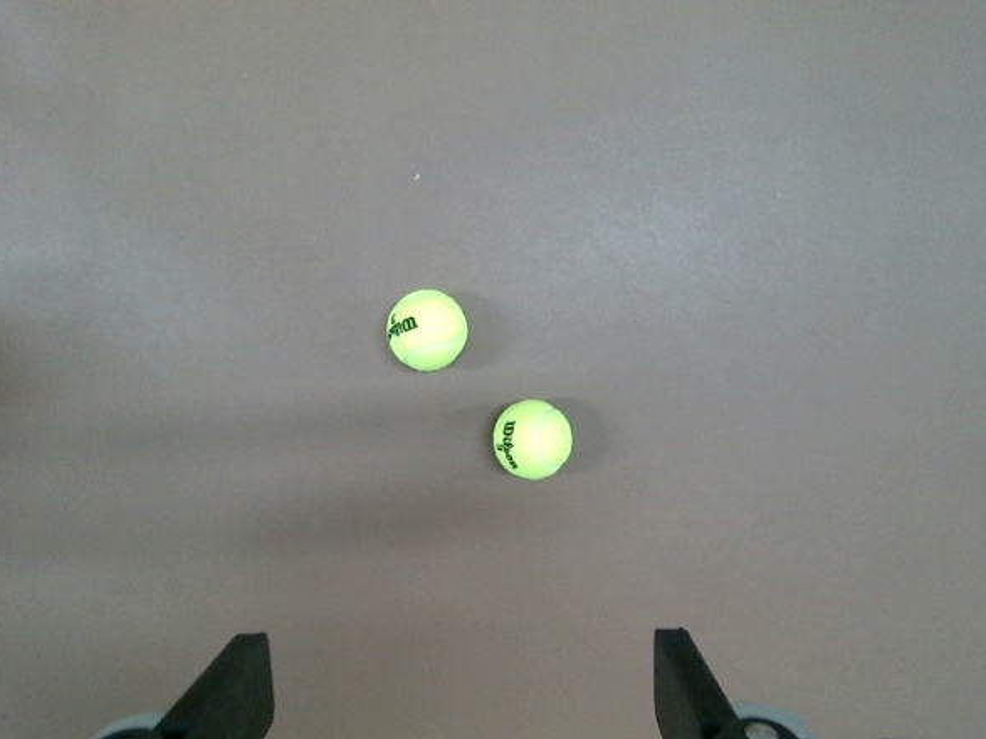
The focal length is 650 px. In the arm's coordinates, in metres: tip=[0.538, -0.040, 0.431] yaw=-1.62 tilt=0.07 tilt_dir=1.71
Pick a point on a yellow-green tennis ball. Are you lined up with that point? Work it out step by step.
Yellow-green tennis ball: at (533, 437)
Going straight down, the gripper lands at: (518, 418)
Gap right in the picture ≈ 0.012 m
Gap up in the picture ≈ -0.014 m
Picture right, in the arm's axes = (cos(yaw), sin(yaw)) = (cos(-1.62), sin(-1.62)) = (-0.049, -0.999)
Picture up, in the arm's axes = (-sin(yaw), cos(yaw)) = (0.999, -0.049)
Move = gap right * picture right + gap up * picture up = 0.012 * (-0.049, -0.999) + (-0.014) * (0.999, -0.049) = (-0.015, -0.011) m
New position = tip + move = (0.538, -0.040) + (-0.015, -0.011) = (0.523, -0.051) m
Distance to move = sqrt((-0.015)^2 + (-0.011)^2) = 0.019 m
Lined up (within 0.02 m)? 0.019 < 0.02, so yes
